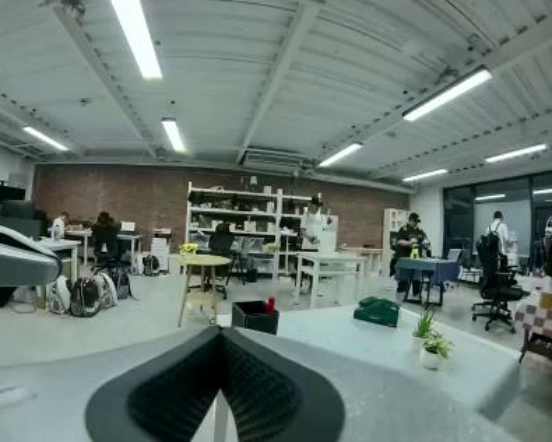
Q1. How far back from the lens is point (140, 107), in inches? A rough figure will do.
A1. 101 in

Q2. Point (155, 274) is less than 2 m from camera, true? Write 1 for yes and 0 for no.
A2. 0

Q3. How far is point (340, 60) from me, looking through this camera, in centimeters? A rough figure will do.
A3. 200 cm

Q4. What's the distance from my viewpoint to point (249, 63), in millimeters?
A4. 2020 mm

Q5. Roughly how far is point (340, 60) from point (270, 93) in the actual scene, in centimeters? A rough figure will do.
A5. 85 cm

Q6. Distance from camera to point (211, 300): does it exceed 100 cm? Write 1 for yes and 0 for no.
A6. 1

